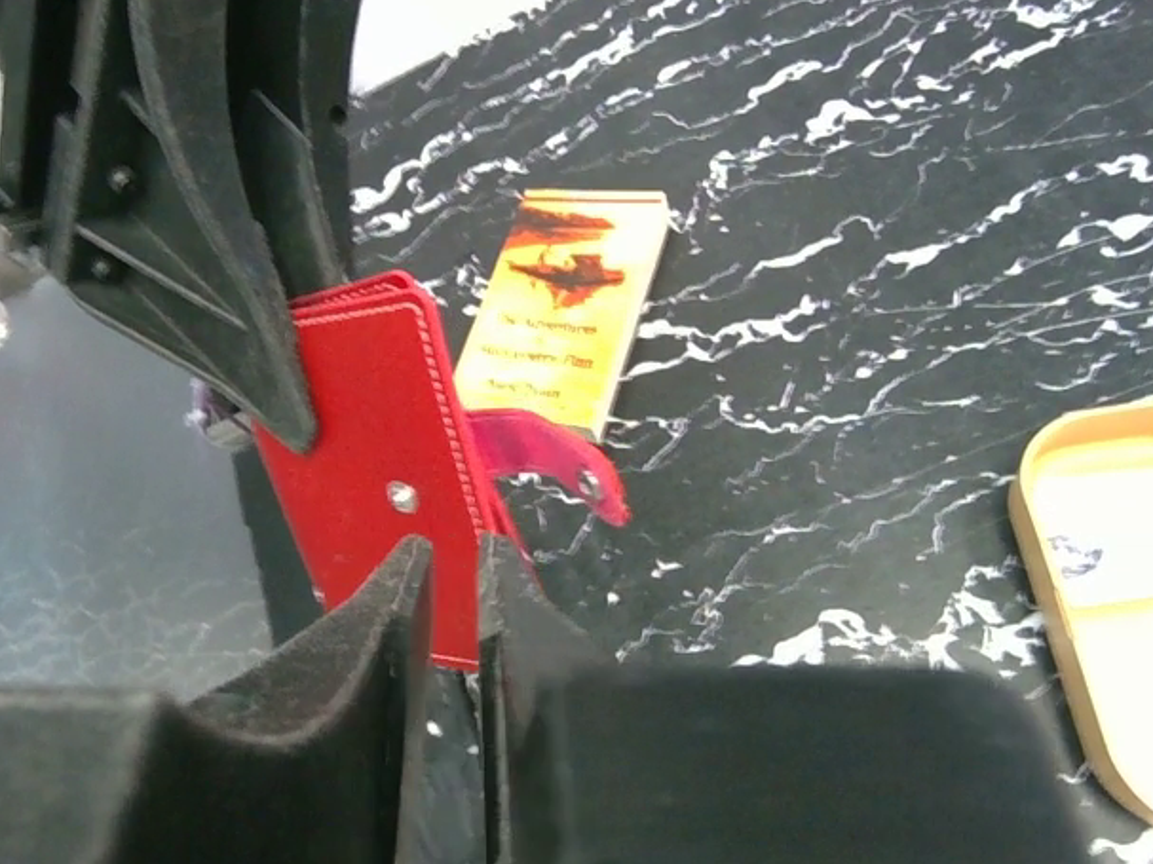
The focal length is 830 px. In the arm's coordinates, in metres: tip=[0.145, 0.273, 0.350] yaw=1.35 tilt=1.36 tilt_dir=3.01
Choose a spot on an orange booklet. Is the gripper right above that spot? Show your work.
Orange booklet: at (568, 283)
Spot straight below the gripper: (700, 757)
Error right in the image ≈ -0.048 m
Error up in the image ≈ 0.299 m
Image right, in the arm's axes = (cos(yaw), sin(yaw)) = (cos(1.35), sin(1.35)) = (0.219, 0.976)
Image up, in the arm's axes = (-sin(yaw), cos(yaw)) = (-0.976, 0.219)
Move = error right × image right + error up × image up = -0.048 × (0.219, 0.976) + 0.299 × (-0.976, 0.219) = (-0.302, 0.019) m
Goal = tip + move = (0.145, 0.273) + (-0.302, 0.019) = (-0.157, 0.292) m
Distance to move = √((-0.302)² + 0.019²) = 0.303 m
Lined up (within 0.02 m)? 0.303 ≥ 0.02, so no
